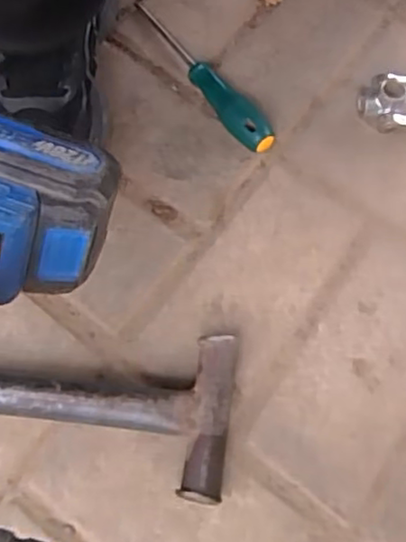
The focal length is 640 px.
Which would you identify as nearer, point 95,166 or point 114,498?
point 95,166

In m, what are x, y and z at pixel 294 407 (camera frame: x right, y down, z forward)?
(0.064, 0.089, 0.459)

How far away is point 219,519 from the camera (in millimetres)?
442

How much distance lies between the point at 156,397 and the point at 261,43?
0.317m

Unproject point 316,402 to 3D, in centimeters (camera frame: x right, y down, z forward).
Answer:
(7.9, 8.6, 46.0)

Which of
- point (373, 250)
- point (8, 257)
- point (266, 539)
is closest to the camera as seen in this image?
point (8, 257)

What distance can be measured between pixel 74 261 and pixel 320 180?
9.37 inches

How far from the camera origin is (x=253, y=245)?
49.6 centimetres

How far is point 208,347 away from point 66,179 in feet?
0.546

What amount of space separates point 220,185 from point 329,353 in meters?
0.154

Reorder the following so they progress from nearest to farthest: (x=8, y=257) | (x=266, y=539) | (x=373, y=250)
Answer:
(x=8, y=257), (x=266, y=539), (x=373, y=250)

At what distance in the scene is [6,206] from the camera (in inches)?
12.54

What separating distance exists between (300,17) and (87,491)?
42.3 centimetres

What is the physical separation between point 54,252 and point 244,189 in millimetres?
206

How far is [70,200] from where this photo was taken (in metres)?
0.334

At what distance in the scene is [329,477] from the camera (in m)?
0.448

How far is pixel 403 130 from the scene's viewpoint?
51.9 cm

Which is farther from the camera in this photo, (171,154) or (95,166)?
(171,154)

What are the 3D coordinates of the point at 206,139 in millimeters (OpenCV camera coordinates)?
(3, -112, 528)

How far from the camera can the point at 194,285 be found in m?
0.486

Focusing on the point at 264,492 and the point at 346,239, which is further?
the point at 346,239

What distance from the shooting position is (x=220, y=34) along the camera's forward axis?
0.555 m

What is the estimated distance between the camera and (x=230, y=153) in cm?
52.3
